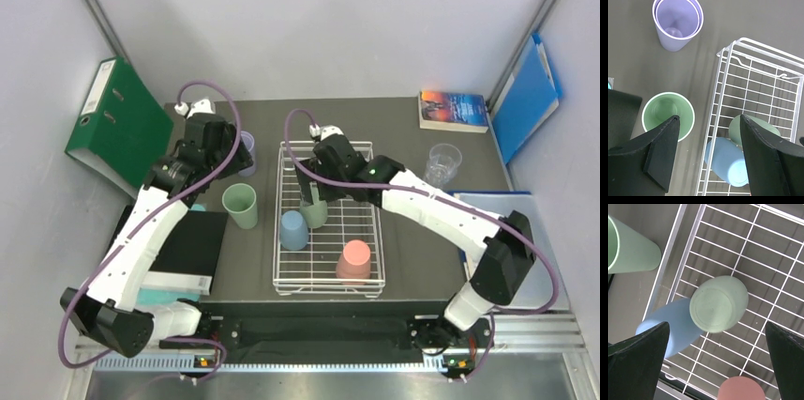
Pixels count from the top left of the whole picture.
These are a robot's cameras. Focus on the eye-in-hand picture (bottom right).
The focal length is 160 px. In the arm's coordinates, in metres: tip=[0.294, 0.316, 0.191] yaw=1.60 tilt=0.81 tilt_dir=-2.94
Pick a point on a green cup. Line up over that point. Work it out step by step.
Green cup: pixel (719, 303)
Where the gripper would land: (721, 320)
Gap right in the image ≈ -0.001 m
Gap up in the image ≈ 0.019 m
Image right, in the arm's axes = (cos(yaw), sin(yaw)) = (cos(1.60), sin(1.60)) = (-0.029, 1.000)
Image up, in the arm's axes = (-sin(yaw), cos(yaw)) = (-1.000, -0.029)
Move = gap right × image right + gap up × image up = -0.001 × (-0.029, 1.000) + 0.019 × (-1.000, -0.029) = (-0.019, -0.002) m
New position = tip + move = (0.294, 0.316) + (-0.019, -0.002) = (0.275, 0.314) m
Distance to move = √((-0.019)² + (-0.002)²) = 0.019 m
Lined up before moving (within 0.02 m)? 0.019 < 0.02, so yes
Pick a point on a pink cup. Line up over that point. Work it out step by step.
Pink cup: pixel (741, 388)
Where the gripper would land: (721, 320)
Gap right in the image ≈ 0.021 m
Gap up in the image ≈ -0.127 m
Image right, in the arm's axes = (cos(yaw), sin(yaw)) = (cos(1.60), sin(1.60)) = (-0.029, 1.000)
Image up, in the arm's axes = (-sin(yaw), cos(yaw)) = (-1.000, -0.029)
Move = gap right × image right + gap up × image up = 0.021 × (-0.029, 1.000) + (-0.127) × (-1.000, -0.029) = (0.126, 0.025) m
New position = tip + move = (0.294, 0.316) + (0.126, 0.025) = (0.420, 0.341) m
Distance to move = √(0.126² + 0.025²) = 0.128 m
Lined up before moving (within 0.02 m)? 0.128 ≥ 0.02, so no
